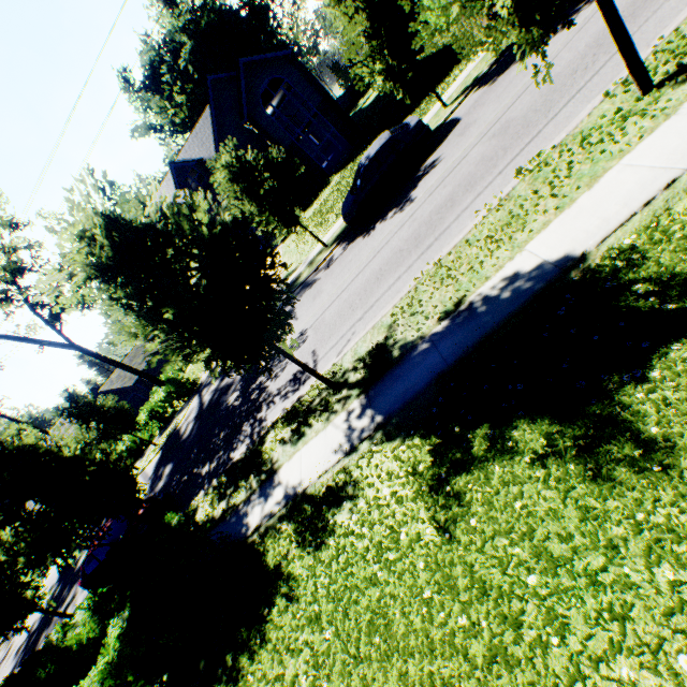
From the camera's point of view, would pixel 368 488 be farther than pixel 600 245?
Yes

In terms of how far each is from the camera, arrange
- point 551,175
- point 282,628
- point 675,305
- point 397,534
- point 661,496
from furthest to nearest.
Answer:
point 551,175, point 282,628, point 397,534, point 675,305, point 661,496

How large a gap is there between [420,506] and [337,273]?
35.5 ft

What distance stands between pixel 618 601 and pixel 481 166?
31.8ft

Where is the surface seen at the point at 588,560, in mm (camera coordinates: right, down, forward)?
(1987, 1761, 2783)

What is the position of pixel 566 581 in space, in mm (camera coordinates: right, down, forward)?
(1887, 2014, 2910)

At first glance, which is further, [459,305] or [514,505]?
[459,305]

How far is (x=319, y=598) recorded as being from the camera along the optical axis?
4.96 m

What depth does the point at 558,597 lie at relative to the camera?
2871mm

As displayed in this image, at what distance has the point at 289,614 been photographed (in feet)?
17.4

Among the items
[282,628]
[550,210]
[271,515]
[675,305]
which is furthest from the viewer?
[271,515]

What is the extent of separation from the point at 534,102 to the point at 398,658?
469 inches

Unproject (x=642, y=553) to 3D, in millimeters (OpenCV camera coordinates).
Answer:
(2256, 1583, 2592)

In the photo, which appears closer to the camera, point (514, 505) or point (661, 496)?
point (661, 496)

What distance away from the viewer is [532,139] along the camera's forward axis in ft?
26.5

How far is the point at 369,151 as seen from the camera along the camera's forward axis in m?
14.3

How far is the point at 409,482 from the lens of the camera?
4.96 m

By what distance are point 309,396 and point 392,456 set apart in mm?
4116

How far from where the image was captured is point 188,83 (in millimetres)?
54562

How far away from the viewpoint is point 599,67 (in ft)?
24.9

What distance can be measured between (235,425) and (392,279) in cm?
827

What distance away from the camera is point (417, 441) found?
5453 millimetres

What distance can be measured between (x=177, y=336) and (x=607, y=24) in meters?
8.74
